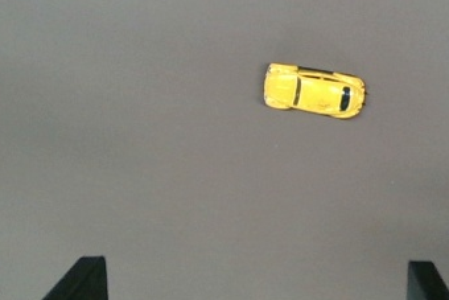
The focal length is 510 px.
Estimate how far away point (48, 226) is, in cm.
60.6
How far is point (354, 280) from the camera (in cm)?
58.4
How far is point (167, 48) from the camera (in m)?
0.56
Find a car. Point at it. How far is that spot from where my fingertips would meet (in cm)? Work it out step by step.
Where the fingertips would meet: at (261, 271), depth ≈ 16.4 cm
Car: at (313, 90), depth ≈ 52.0 cm
Forward = object depth - fingertip depth = 52.0 - 16.4 = 35.6 cm
Right of the fingertips ≈ 2.9 cm
Down from the fingertips ≈ -5.4 cm
Straight-line distance = sqrt(forward^2 + right^2 + down^2) = sqrt(35.6^2 + 2.9^2 + (-5.4)^2) = 36.1 cm
